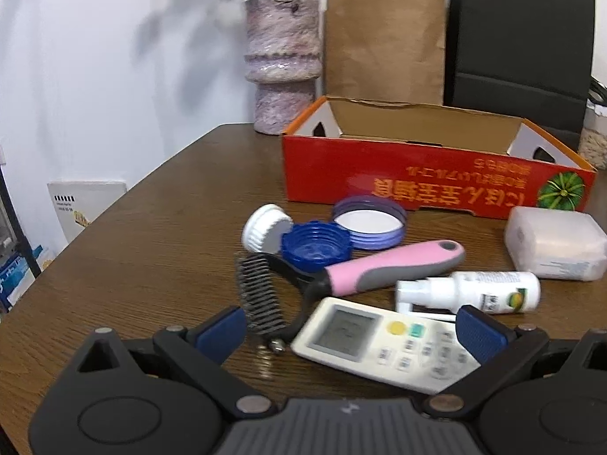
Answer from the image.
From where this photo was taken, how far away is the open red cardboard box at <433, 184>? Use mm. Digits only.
309
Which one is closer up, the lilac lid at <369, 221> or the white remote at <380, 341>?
white remote
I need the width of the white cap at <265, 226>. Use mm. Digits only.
29
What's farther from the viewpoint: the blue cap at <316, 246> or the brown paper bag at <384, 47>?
brown paper bag
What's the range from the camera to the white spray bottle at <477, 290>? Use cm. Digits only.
19.6
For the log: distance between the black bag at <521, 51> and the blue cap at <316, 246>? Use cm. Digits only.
46.6
